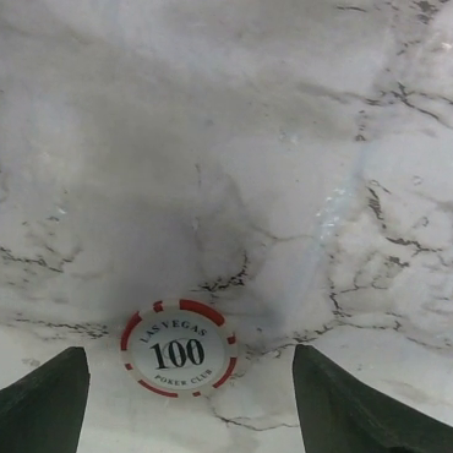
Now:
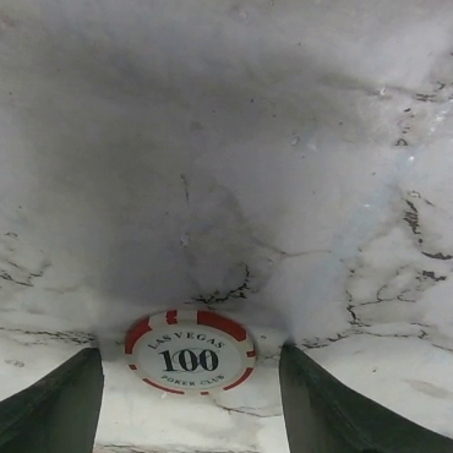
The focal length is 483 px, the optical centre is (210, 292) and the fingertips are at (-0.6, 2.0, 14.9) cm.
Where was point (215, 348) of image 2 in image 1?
[199, 337]
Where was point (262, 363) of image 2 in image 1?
[258, 360]
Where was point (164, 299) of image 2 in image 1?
[175, 286]
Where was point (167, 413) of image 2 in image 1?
[167, 426]
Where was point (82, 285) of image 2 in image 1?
[106, 272]
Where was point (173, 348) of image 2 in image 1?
[162, 340]
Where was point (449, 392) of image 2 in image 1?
[429, 395]
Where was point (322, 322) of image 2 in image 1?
[310, 312]
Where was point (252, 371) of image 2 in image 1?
[237, 363]
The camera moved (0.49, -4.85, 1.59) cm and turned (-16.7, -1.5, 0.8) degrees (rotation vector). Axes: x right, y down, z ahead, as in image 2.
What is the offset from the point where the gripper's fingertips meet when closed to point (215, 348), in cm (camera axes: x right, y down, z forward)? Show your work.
In image 1: (199, 337)
Lens distortion: small
Corrected for the turn = (199, 337) rotated by (16.7, 1.5, -0.8) degrees = (211, 195)
Disparity in y = 195 − 348 = -153 px
Pixels from centre = 195 − 292 = -97 px
Depth = (focal length × move down − pixels from centre × move ahead) / disparity = (483 × (-4.85) − (-97) × 1.59) / (-153) = (-2342.55 − (-154.23)) / (-153) = -2188.32 / (-153) = 14.3 cm
Right of the camera = (x − centre x) × depth / focal length = (215 − 210) × 14.3 / 483 = 0.1 cm
Down from the camera = (y − centre y) × depth / focal length = (348 − 292) × 14.3 / 483 = 1.7 cm
Offset = (right, down, depth) − fingertips = (0.1, 1.7, 14.3) − (-0.6, 2.0, 14.9) = (0.7, -0.3, -0.6) cm
Between the fingers? yes
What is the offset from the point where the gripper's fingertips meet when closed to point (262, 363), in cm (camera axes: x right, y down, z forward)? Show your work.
In image 1: (258, 360)
Lens distortion: small
Corrected for the turn = (258, 360) rotated by (16.7, 1.5, -0.8) degrees = (271, 217)
Disparity in y = 217 − 363 = -146 px
Pixels from centre = 217 − 292 = -75 px
Depth = (focal length × move down − pixels from centre × move ahead) / disparity = (483 × (-4.85) − (-75) × 1.59) / (-146) = (-2342.55 − (-119.25)) / (-146) = -2223.3 / (-146) = 15.2 cm
Right of the camera = (x − centre x) × depth / focal length = (262 − 210) × 15.2 / 483 = 1.6 cm
Down from the camera = (y − centre y) × depth / focal length = (363 − 292) × 15.2 / 483 = 2.2 cm
Offset = (right, down, depth) − fingertips = (1.6, 2.2, 15.2) − (-0.6, 2.0, 14.9) = (2.2, 0.2, 0.3) cm
Between the fingers? maybe
